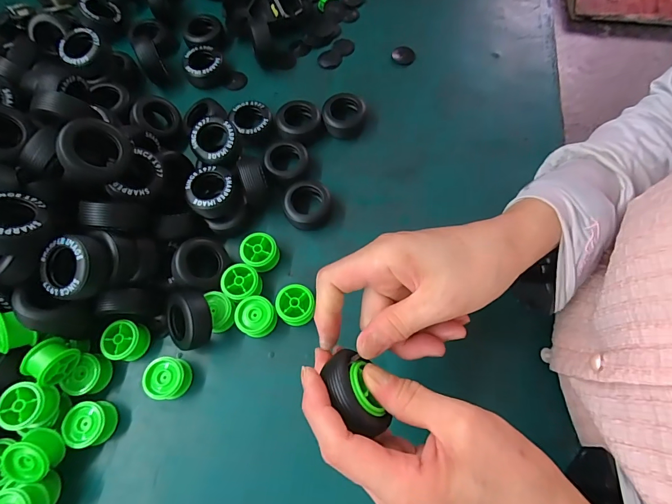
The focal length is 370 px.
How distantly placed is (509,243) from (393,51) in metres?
0.330

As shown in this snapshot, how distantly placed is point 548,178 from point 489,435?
0.589ft

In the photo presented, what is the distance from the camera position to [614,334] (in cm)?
22.8

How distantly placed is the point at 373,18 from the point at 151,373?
0.481m

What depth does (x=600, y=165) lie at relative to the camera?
10.25 inches

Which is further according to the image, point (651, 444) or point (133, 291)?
point (133, 291)

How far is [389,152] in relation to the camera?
403 millimetres

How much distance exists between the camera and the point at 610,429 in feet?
0.738

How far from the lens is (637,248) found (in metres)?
0.211

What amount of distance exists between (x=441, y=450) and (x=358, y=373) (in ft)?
0.195

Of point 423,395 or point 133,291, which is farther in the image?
point 133,291

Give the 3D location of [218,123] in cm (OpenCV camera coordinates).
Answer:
(-11.7, -12.8, 36.3)

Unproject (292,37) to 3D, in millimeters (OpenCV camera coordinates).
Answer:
(-53, -267, 453)

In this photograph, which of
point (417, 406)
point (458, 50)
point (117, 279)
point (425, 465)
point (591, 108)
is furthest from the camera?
point (591, 108)

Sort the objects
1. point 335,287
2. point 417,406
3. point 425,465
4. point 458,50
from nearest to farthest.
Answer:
point 425,465 → point 417,406 → point 335,287 → point 458,50

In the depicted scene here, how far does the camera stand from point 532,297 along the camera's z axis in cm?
27.8

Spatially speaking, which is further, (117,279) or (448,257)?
(117,279)

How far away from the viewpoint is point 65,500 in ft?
0.960

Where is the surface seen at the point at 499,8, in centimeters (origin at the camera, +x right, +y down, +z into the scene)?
(20.7, -30.9, 46.3)

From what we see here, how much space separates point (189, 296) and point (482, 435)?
0.798 ft

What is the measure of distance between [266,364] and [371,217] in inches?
6.97

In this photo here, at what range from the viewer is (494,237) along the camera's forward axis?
0.219m

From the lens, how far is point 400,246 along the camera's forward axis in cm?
21.8
